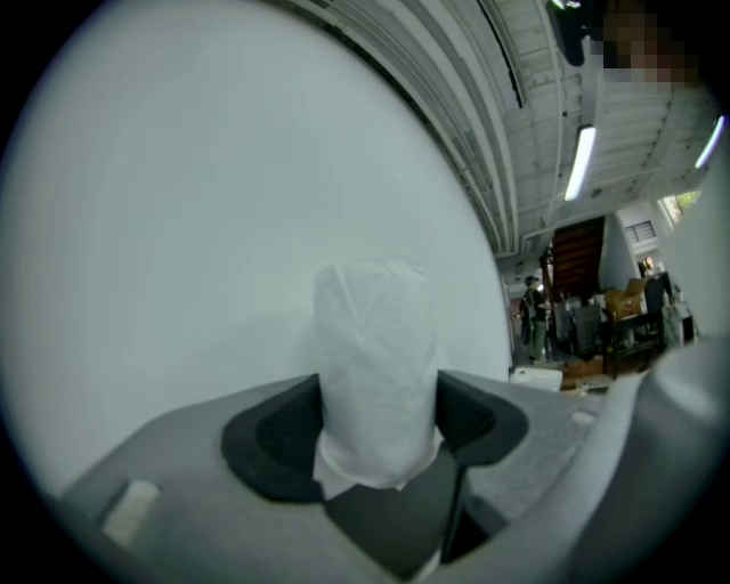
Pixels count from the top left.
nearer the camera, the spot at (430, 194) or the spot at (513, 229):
The spot at (430, 194).
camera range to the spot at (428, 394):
3 inches.
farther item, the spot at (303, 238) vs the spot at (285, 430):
The spot at (303, 238).
